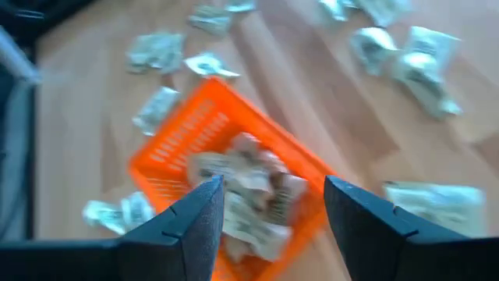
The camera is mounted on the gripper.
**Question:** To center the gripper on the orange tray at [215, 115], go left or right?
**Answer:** Left.

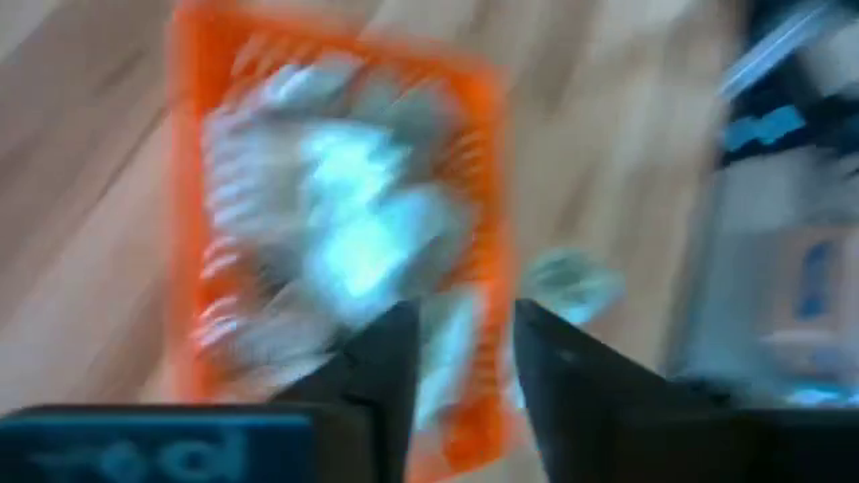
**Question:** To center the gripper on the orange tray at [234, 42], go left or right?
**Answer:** Left.

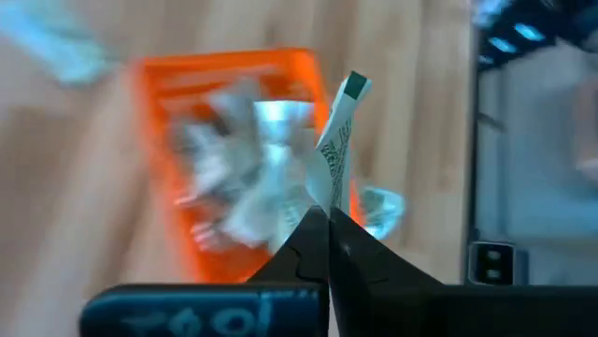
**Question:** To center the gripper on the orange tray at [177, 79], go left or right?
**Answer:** Left.

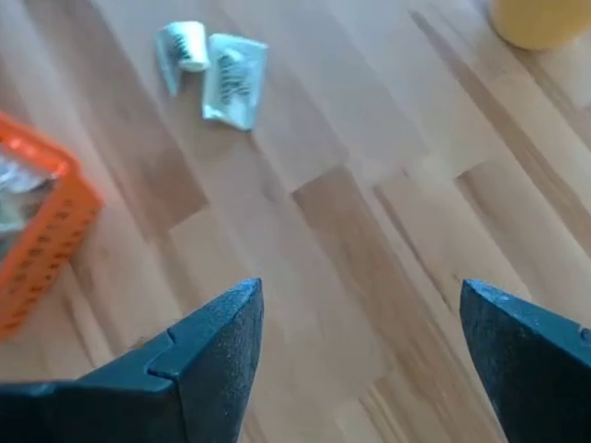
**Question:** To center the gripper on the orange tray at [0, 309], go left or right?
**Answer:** Left.

